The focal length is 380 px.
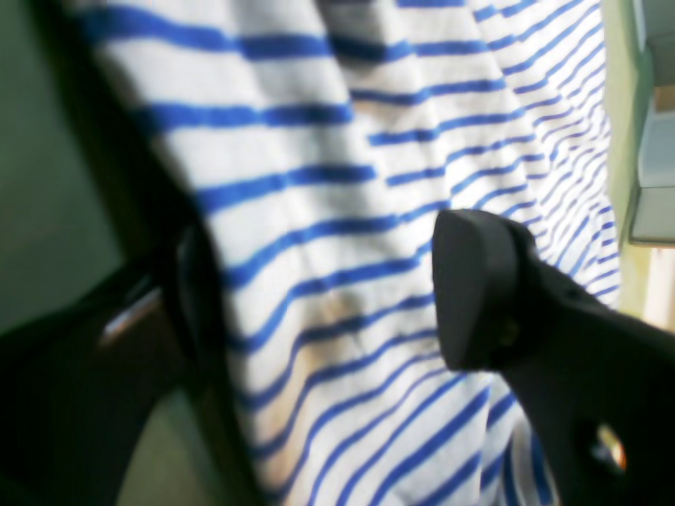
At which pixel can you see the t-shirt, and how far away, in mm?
(375, 232), 133 mm

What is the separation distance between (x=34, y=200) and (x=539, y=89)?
26.9cm

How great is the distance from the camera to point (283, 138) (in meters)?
0.11

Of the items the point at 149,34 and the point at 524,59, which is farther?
the point at 524,59

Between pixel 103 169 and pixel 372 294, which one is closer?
pixel 103 169

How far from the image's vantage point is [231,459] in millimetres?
115

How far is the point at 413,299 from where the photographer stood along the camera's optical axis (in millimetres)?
148

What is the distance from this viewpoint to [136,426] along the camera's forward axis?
0.07 metres

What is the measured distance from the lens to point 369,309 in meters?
0.14

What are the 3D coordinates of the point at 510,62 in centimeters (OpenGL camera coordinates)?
(9.7, 10.6, -21.3)

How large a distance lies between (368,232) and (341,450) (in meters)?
0.08

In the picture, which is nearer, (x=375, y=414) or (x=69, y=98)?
(x=69, y=98)

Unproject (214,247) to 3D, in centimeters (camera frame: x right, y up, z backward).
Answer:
(-2.9, 0.1, -8.9)

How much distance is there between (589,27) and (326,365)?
0.32m

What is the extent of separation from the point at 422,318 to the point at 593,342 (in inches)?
3.52

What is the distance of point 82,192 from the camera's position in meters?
0.08

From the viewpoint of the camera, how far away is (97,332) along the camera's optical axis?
0.06 meters

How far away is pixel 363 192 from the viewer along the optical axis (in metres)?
0.13
